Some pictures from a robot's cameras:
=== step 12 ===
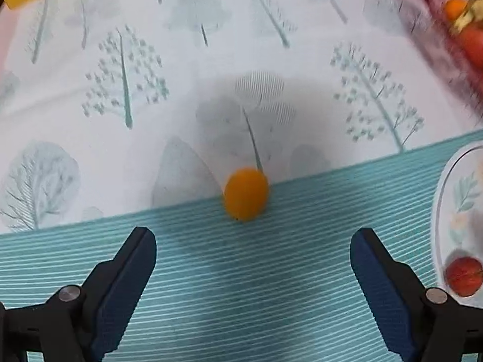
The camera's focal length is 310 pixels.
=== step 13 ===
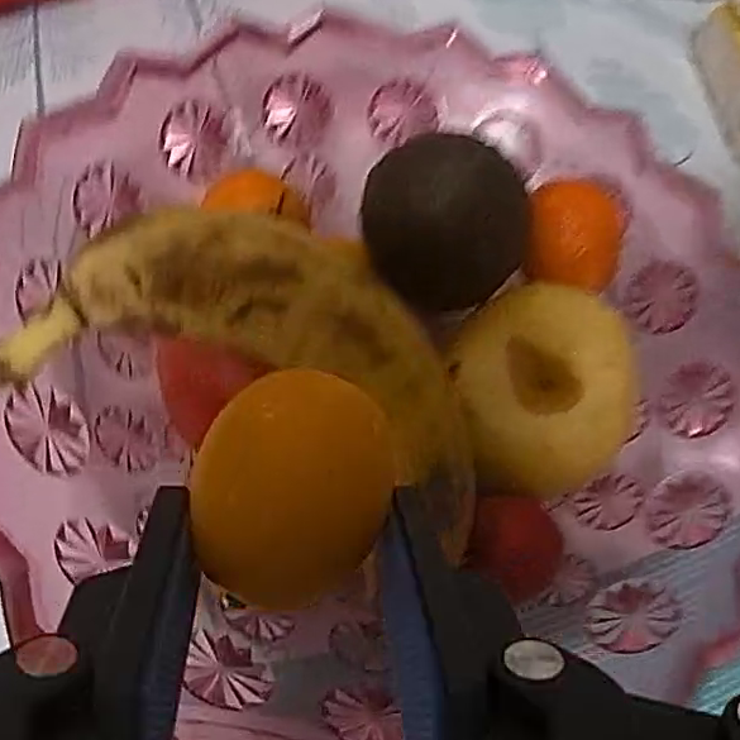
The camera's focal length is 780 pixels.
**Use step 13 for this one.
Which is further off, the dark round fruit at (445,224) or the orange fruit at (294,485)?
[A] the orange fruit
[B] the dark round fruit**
[B]

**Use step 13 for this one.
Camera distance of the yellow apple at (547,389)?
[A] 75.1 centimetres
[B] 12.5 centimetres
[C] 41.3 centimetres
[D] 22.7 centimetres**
[D]

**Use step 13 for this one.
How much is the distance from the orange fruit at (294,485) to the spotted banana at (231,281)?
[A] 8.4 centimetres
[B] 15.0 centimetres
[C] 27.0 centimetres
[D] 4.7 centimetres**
[A]

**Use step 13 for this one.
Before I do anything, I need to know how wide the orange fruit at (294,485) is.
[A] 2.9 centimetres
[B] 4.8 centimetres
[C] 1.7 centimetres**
[A]

